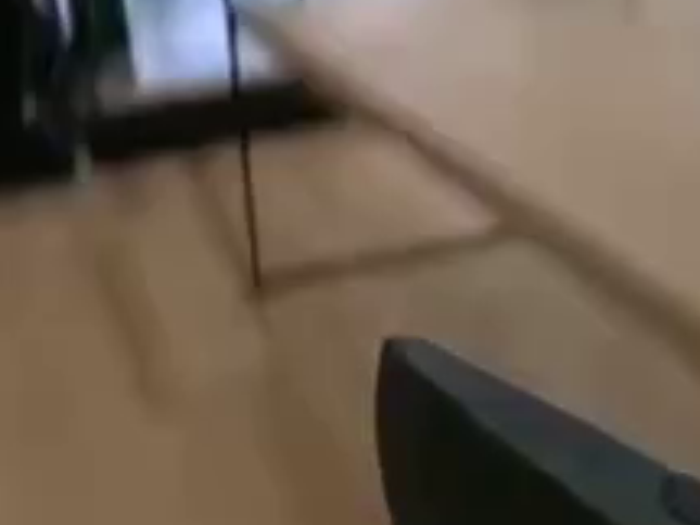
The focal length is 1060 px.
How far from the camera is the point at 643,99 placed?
319mm

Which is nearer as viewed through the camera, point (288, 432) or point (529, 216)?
point (529, 216)

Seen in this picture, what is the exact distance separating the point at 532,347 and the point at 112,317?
0.197 m

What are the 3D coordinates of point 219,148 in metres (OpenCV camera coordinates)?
(-0.092, -0.080, 0.741)

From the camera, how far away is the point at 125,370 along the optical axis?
47.8 centimetres

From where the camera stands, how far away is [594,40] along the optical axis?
14.85 inches

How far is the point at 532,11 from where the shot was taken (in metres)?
0.416

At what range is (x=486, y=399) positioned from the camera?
0.314 feet

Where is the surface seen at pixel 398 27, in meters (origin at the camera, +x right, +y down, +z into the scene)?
(0.017, -0.089, 0.412)

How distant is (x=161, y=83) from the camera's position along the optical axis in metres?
0.814

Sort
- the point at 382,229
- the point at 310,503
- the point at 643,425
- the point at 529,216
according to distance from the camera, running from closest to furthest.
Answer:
the point at 529,216 < the point at 310,503 < the point at 643,425 < the point at 382,229

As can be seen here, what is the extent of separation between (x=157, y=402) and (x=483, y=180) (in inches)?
8.86

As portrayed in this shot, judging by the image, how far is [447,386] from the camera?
0.097 m

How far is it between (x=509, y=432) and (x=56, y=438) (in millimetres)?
372

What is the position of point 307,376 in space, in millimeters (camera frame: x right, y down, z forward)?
(-20, 49, 468)

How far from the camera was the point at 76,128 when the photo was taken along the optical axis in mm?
722

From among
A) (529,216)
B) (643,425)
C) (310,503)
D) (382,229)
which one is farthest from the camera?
(382,229)

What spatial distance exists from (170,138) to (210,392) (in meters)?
0.331

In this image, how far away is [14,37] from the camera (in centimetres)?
67.6

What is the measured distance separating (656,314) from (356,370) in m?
0.262

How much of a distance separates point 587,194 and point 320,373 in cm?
22.7

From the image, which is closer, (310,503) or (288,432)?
(310,503)

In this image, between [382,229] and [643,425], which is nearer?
[643,425]
